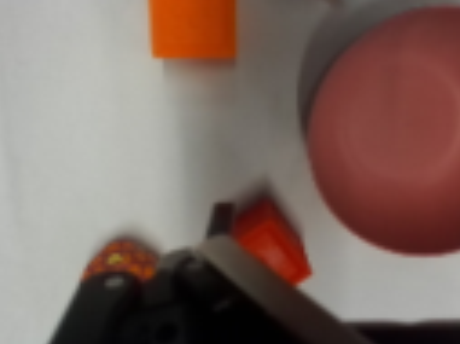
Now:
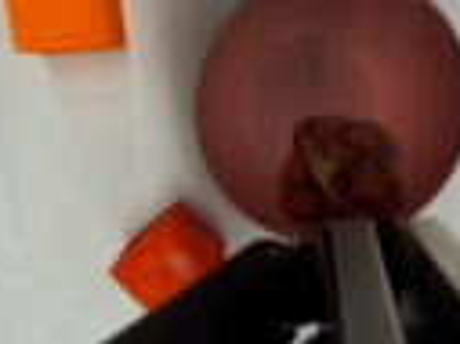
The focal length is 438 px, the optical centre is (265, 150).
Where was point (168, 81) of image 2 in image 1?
[270, 90]
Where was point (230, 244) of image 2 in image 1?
[306, 243]
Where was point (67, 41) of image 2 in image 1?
[199, 51]
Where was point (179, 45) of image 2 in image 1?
[284, 57]
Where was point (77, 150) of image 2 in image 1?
[181, 145]
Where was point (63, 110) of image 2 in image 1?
[172, 107]
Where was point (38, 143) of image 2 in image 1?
[146, 135]
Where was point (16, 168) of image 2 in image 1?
[124, 156]
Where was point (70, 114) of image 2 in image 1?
[178, 111]
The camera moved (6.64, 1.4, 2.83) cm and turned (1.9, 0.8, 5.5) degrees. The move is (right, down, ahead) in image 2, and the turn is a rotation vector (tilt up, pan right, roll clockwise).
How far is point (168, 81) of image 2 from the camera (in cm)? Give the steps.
Match in image 1: (270, 90)
Lens distortion: small
Corrected for the turn = (270, 90) rotated by (-1.9, -0.8, -5.5) degrees = (259, 105)
Disparity in x = 259 − 168 = 91 px
Pixels from centre = 259 − 265 = -6 px
Depth = (focal length × move right − pixels from centre × move ahead) ÷ disparity = (438 × 6.64 − (-6) × 2.83) ÷ 91 = (2908.32 − (-16.98)) ÷ 91 = 2925.3 ÷ 91 = 32.1 cm
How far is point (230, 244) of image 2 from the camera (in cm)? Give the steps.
Match in image 1: (306, 243)
Lens distortion: small
Corrected for the turn = (306, 243) rotated by (-1.9, -0.8, -5.5) degrees = (310, 254)
Disparity in x = 310 − 230 = 80 px
Pixels from centre = 310 − 265 = 45 px
Depth = (focal length × move right − pixels from centre × move ahead) ÷ disparity = (438 × 6.64 − 45 × 2.83) ÷ 80 = (2908.32 − 127.35) ÷ 80 = 2780.97 ÷ 80 = 34.8 cm
